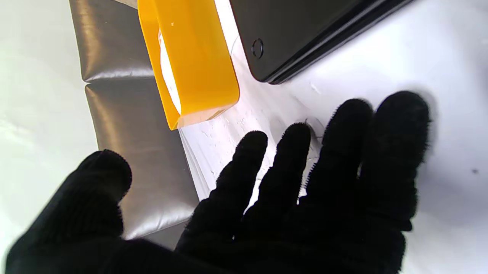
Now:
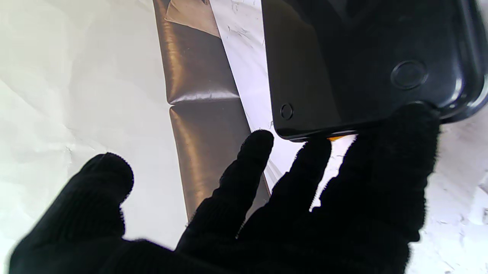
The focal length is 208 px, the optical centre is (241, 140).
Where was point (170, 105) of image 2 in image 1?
[85, 83]
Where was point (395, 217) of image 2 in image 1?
on the gripper
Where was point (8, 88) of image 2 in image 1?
out of view
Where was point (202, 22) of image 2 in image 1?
out of view
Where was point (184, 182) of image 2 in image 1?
hidden
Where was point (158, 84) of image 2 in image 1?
[72, 61]
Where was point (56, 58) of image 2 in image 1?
out of view
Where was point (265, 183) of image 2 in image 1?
[184, 155]
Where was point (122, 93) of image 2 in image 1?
[30, 70]
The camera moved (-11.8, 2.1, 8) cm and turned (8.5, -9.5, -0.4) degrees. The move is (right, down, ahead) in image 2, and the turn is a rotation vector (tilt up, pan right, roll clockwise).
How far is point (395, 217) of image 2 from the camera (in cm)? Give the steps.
In image 1: it moves with the camera, so can't triangulate
Depth by eye ≈ 7.4 cm
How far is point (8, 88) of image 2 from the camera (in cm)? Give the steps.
In image 1: out of view, so can't triangulate
Depth by eye ≈ 39.1 cm
